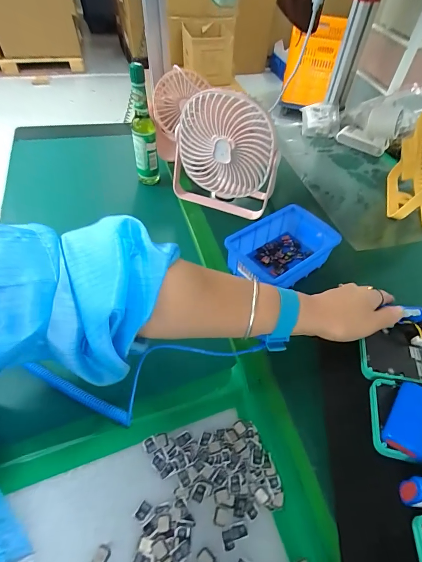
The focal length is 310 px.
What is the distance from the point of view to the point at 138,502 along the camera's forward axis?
284mm

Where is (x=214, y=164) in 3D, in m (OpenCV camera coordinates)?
(0.007, -0.182, 0.492)

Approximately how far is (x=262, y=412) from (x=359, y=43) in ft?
2.711

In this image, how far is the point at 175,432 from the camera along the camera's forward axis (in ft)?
1.059

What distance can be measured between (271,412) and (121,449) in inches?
6.17

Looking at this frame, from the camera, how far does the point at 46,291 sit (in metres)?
0.212

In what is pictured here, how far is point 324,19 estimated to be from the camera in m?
1.599

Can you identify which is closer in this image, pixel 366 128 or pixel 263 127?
pixel 263 127

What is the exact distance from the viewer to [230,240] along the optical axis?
0.416 meters

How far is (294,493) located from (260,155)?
419 millimetres

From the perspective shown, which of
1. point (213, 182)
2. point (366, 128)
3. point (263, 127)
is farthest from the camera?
point (366, 128)

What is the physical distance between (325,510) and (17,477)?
28.4 centimetres

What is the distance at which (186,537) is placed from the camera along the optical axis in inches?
10.57

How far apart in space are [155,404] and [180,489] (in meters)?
0.088

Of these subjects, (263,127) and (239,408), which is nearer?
(239,408)

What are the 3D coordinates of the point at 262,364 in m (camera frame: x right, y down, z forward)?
(0.061, 0.098, 0.359)

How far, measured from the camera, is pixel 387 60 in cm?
72.2

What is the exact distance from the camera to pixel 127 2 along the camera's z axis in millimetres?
1880

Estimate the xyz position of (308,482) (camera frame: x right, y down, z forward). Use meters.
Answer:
(0.093, 0.191, 0.287)

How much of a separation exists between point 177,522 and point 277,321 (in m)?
0.202

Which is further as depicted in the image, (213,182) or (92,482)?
(213,182)

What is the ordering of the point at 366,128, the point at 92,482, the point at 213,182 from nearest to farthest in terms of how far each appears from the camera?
the point at 92,482 → the point at 213,182 → the point at 366,128

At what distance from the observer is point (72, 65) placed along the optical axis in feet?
6.938
